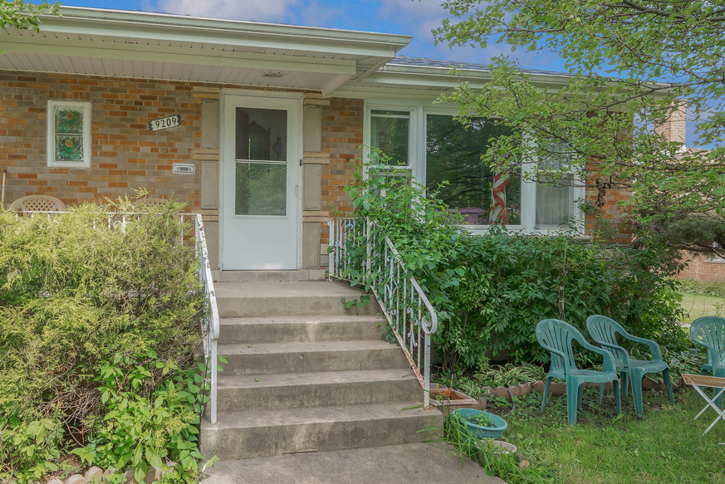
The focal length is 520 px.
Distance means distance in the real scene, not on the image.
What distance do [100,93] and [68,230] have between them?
2903 millimetres

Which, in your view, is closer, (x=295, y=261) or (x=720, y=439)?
(x=720, y=439)

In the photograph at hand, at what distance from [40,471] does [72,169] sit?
3768 millimetres

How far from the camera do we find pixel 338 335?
4.84 m

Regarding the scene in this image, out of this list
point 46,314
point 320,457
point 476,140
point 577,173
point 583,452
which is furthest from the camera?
point 476,140

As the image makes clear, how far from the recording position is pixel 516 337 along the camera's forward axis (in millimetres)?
6097

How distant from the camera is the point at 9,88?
5172 millimetres

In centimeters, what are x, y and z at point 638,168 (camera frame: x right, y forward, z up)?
(221, 495, 62)

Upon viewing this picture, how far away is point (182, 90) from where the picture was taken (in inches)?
236

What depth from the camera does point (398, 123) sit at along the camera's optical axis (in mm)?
7351

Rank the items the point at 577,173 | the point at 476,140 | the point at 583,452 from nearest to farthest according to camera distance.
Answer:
the point at 583,452
the point at 577,173
the point at 476,140

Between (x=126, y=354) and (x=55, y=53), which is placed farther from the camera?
(x=55, y=53)

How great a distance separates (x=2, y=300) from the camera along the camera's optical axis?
315 centimetres

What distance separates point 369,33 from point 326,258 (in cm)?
269

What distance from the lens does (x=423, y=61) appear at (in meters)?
7.60

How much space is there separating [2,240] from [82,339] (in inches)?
37.0

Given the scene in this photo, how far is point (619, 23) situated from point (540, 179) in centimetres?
237

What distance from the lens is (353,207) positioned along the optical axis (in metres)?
6.49

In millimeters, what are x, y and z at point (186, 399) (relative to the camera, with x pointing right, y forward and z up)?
(-1235, 3459, -1092)

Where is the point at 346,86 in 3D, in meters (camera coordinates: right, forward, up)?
(-0.27, 6.72, 1.98)

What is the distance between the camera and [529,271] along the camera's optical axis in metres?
6.16

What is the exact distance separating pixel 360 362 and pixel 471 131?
4.37m
